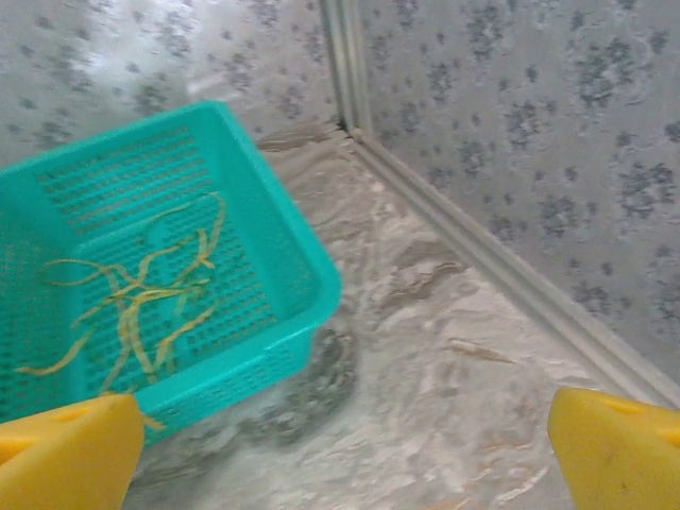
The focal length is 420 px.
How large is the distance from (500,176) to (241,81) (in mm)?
350

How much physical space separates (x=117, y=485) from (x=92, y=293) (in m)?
0.405

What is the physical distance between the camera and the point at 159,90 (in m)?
0.502

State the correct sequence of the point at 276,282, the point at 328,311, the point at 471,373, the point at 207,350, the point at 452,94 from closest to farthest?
the point at 328,311 < the point at 471,373 < the point at 207,350 < the point at 276,282 < the point at 452,94

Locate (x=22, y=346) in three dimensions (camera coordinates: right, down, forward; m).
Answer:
(-0.258, 0.074, 0.333)

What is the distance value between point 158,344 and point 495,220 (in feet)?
1.201

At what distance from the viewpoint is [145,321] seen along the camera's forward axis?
396mm

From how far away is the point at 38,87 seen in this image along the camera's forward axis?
0.443m

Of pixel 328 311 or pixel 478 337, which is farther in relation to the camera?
pixel 478 337

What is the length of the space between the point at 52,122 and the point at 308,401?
42.7cm

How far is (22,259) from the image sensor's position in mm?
394

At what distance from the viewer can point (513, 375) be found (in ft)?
1.025

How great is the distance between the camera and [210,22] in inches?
19.04

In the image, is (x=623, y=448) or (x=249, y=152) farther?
(x=249, y=152)

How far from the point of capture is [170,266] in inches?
17.51

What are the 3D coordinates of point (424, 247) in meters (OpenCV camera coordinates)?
(0.083, -0.008, 0.413)

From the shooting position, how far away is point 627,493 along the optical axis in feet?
0.231

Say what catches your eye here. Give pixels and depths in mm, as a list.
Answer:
- metal frame rail [479, 239]: 468 mm
